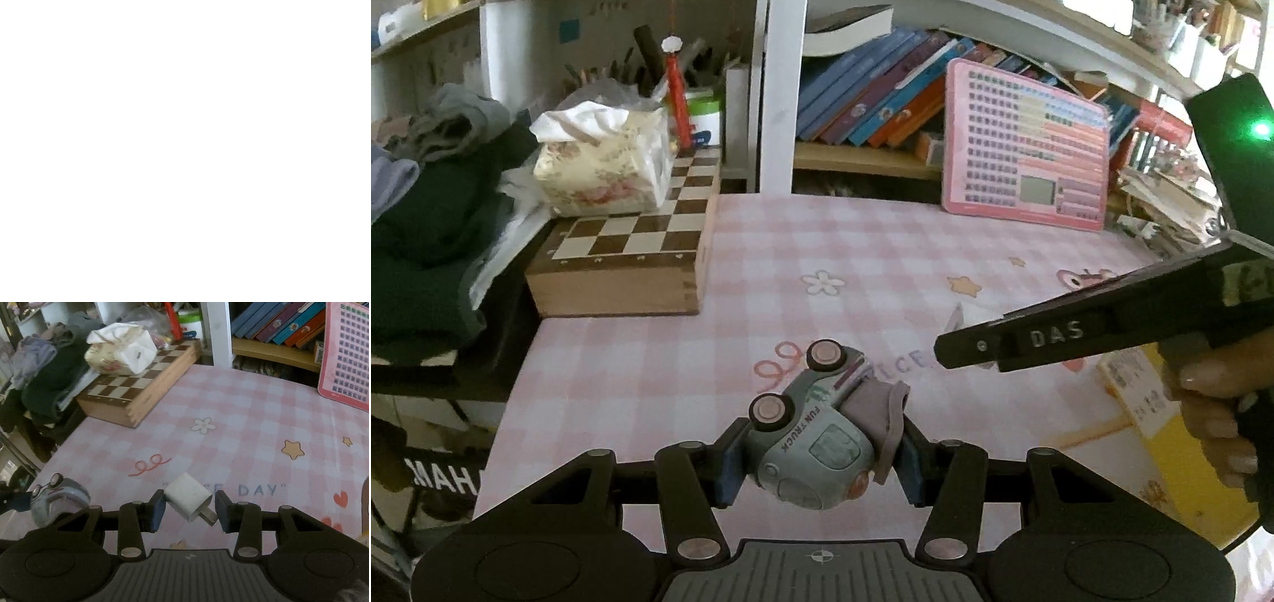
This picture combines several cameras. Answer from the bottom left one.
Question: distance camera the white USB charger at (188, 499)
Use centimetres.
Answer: The z-distance from the camera to the white USB charger at (188, 499) is 13.0 cm.

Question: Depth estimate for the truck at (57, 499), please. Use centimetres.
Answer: The truck at (57, 499) has a depth from the camera of 13.1 cm.

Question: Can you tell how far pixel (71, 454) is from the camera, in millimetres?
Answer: Pixel (71, 454) is at a depth of 318 mm.

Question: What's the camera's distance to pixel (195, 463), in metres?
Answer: The distance from the camera to pixel (195, 463) is 0.266 m.

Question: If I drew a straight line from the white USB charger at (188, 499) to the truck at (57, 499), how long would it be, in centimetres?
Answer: Measured in 3D, the distance from the white USB charger at (188, 499) to the truck at (57, 499) is 10.3 cm.

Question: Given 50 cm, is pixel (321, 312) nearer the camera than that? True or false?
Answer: True

